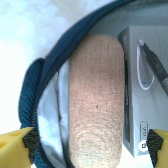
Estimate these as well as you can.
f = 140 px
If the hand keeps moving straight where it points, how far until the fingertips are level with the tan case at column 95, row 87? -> The tan case at column 95, row 87 is 0.06m ahead.
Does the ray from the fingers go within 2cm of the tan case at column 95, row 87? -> Yes
